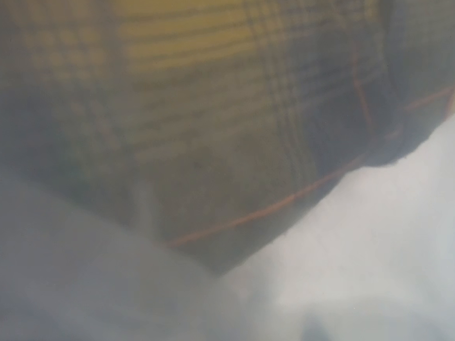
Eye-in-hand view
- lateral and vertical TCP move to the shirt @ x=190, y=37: 1.5 cm left, 8.4 cm up
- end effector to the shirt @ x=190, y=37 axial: 0.5 cm
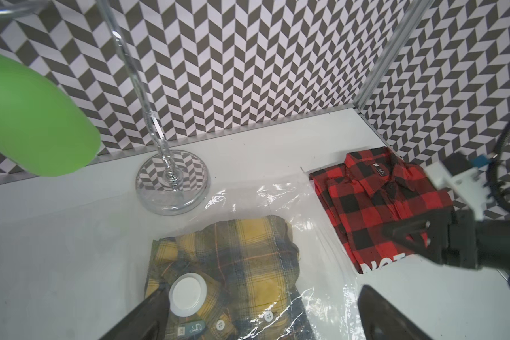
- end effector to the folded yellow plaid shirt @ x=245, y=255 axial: 15.1 cm
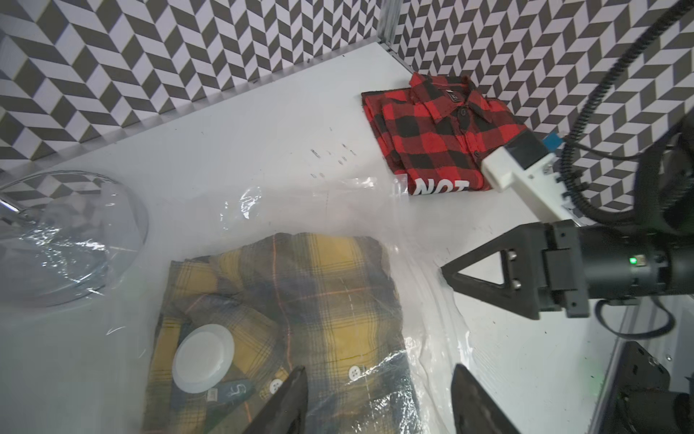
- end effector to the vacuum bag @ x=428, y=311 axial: 18.3 cm
